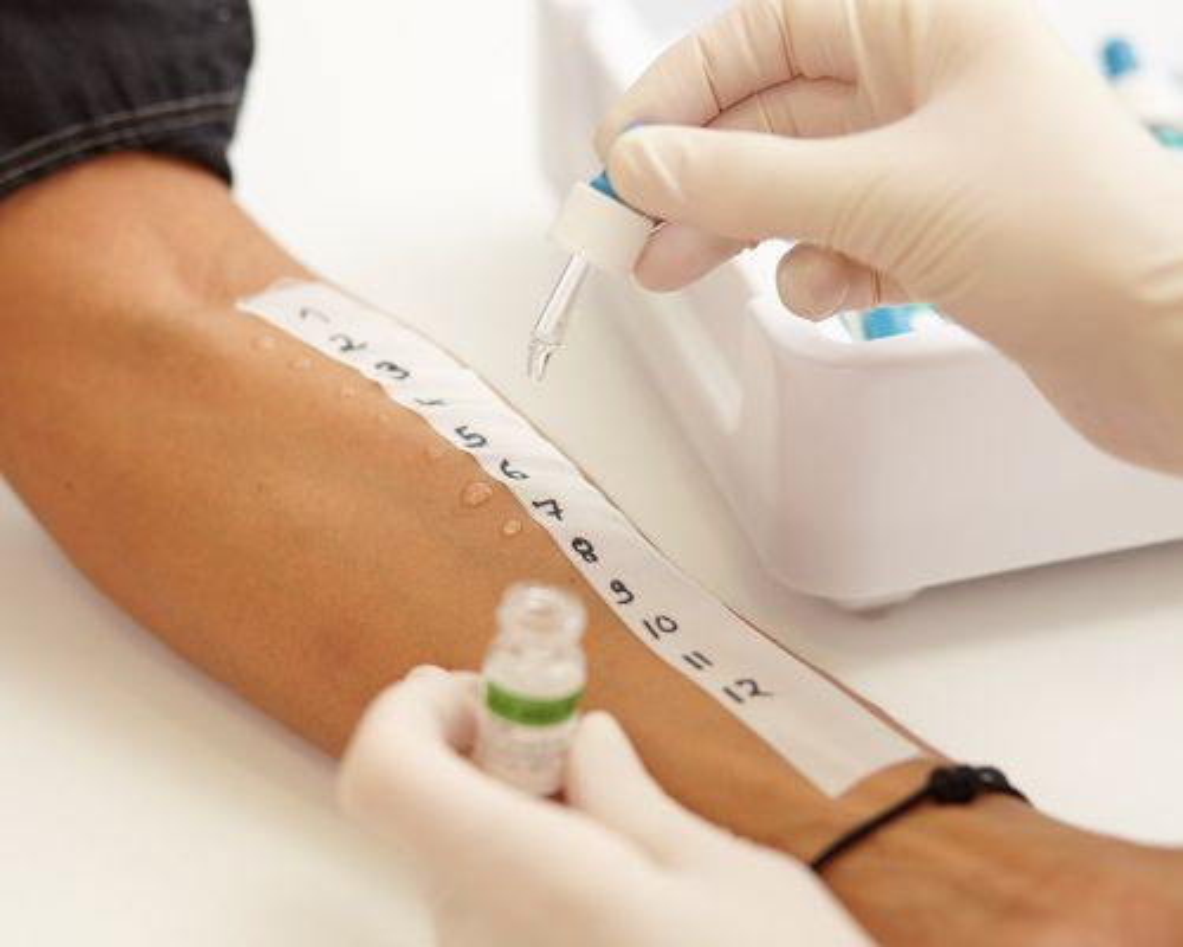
As the crow flies, the black beaded bracelet at (926, 794) to the green label on vial at (531, 706) is 11.8 centimeters.
In this image, the depth of the green label on vial at (531, 706) is roughly 55.1 centimeters.
From the look of it, the white medical tape at (599, 543) is 70.4 centimeters from the camera.
The black beaded bracelet at (926, 794) appears at a camera distance of 61.8 centimeters.
The photo places the small glass vial at (531, 687) at a depth of 54.8 centimeters.
In this image, the depth of the dropper cap at (602, 228) is roughly 66.5 centimeters.
The dropper cap at (602, 228) and the white medical tape at (599, 543) sit about 9.1 centimeters from each other.
